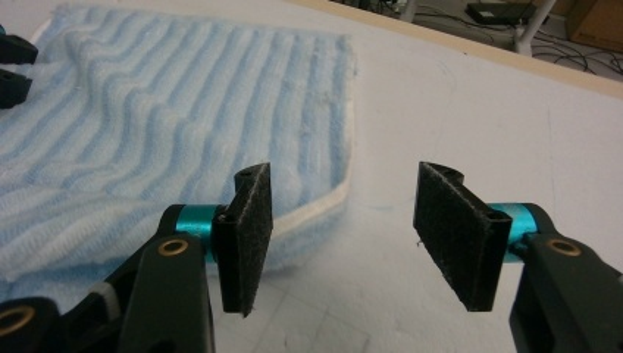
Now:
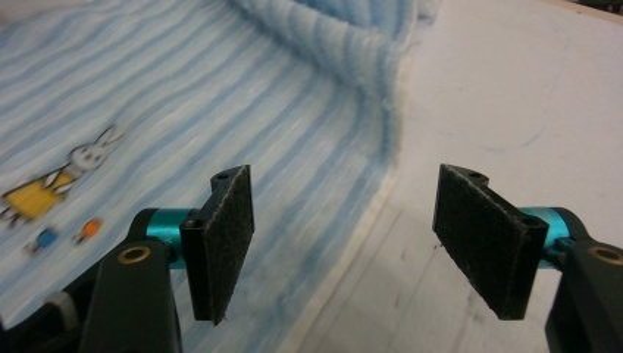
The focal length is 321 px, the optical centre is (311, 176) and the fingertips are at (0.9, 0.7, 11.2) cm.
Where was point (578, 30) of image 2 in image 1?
[464, 70]
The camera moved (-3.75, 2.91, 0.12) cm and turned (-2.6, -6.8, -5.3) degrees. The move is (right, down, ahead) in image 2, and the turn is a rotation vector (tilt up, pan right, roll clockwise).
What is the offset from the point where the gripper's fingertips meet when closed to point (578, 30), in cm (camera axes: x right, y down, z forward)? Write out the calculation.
Same point in image 1: (464, 70)
Lens distortion: small
Without the rotation = (464, 70) rotated by (2.6, 6.8, 5.3) degrees = (528, 63)
Parallax in x = 528 - 578 = -50 px
Pixels from centre = 528 - 311 = 217 px
Depth = (focal length × move right - pixels from centre × move ahead) / parallax = (321 × (-3.75) - 217 × 0.12) / (-50) = (-1203.75 - 26.04) / (-50) = -1229.79 / (-50) = 24.6 cm
Right of the camera ≈ 20.7 cm
Down from the camera ≈ -11.3 cm
Offset = (right, down, depth) - fingertips = (20.7, -11.3, 24.6) - (0.9, 0.7, 11.2) = (19.8, -12.0, 13.4) cm
Is that point where the fingertips would close? no
